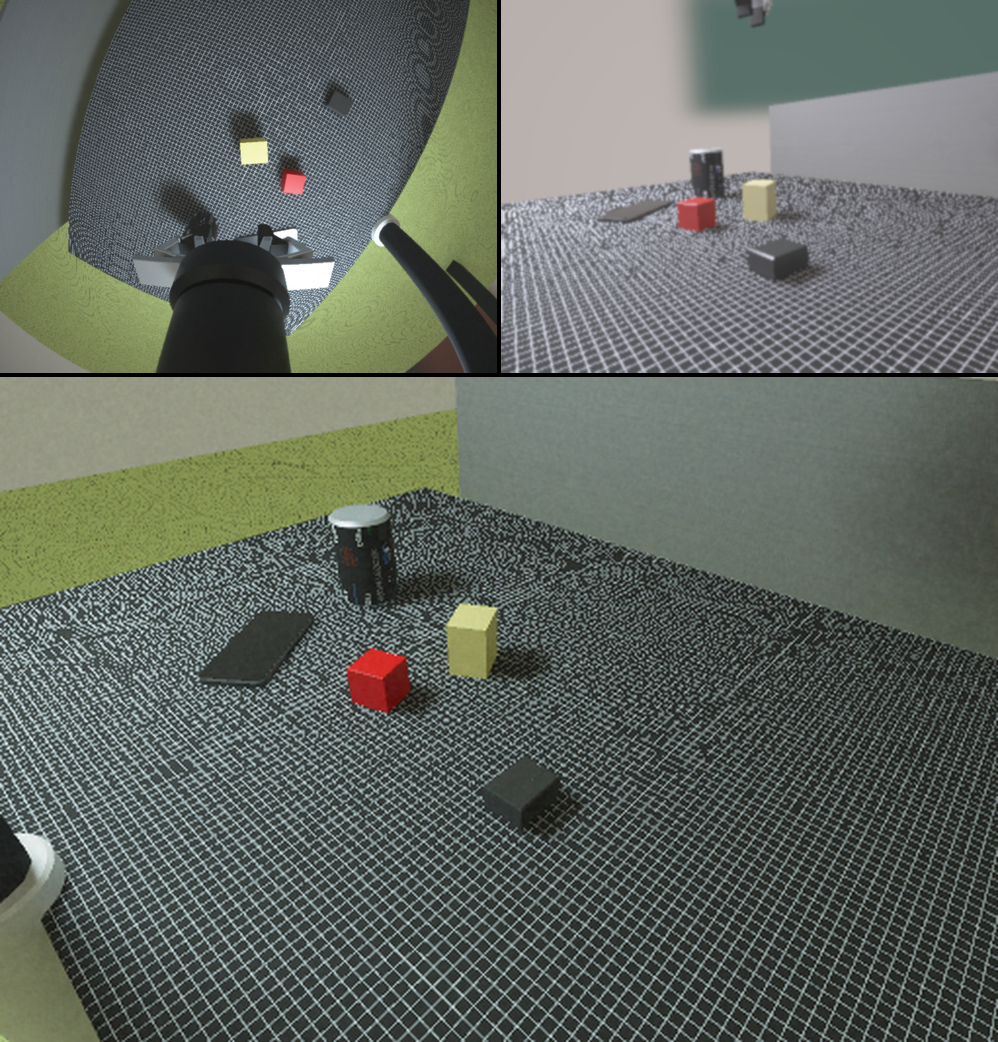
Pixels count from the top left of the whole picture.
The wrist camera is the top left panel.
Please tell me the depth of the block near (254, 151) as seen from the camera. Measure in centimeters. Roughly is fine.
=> 43 cm
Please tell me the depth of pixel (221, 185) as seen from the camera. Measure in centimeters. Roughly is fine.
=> 51 cm
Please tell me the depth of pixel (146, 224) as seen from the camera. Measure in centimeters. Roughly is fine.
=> 54 cm
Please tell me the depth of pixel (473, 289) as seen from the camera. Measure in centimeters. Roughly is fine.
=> 126 cm
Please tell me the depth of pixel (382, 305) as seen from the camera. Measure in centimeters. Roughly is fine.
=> 176 cm
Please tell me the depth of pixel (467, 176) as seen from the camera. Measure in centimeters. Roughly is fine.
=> 134 cm
